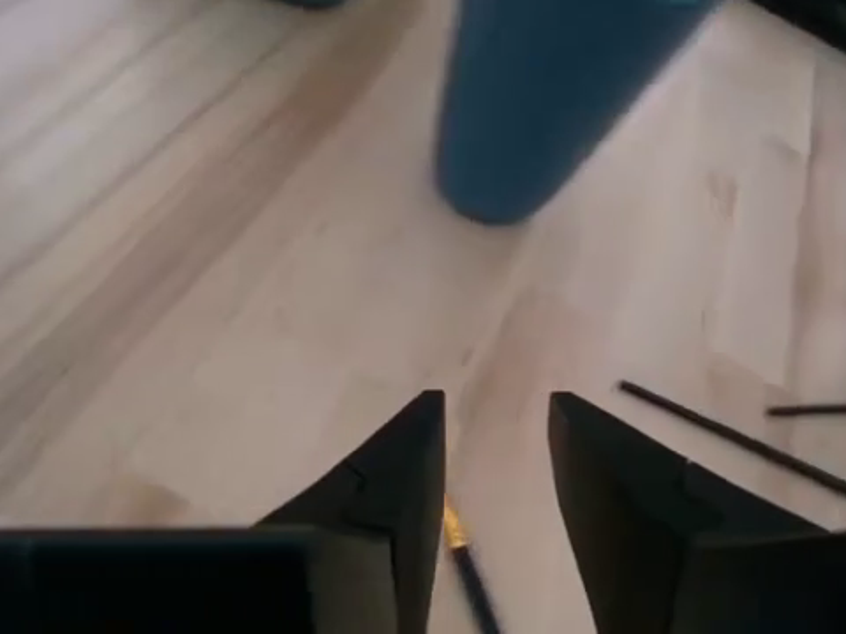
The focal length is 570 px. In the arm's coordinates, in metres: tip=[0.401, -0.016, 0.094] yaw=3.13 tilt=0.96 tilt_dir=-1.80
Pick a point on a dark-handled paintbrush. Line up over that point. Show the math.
Dark-handled paintbrush: at (467, 567)
Where the gripper would land: (394, 534)
Offset right in the picture ≈ 0.025 m
Offset up in the picture ≈ -0.009 m
Picture right, in the arm's axes = (cos(yaw), sin(yaw)) = (cos(3.13), sin(3.13)) = (-1.000, 0.012)
Picture up, in the arm's axes = (-sin(yaw), cos(yaw)) = (-0.012, -1.000)
Move = offset right · picture right + offset up · picture up = 0.025 · (-1.000, 0.012) + (-0.009) · (-0.012, -1.000) = (-0.025, 0.009) m
New position = tip + move = (0.401, -0.016) + (-0.025, 0.009) = (0.376, -0.007) m
Length of the move = √((-0.025)² + 0.009²) = 0.027 m
Lined up before the move (within 0.02 m)? 0.027 ≥ 0.02, so no
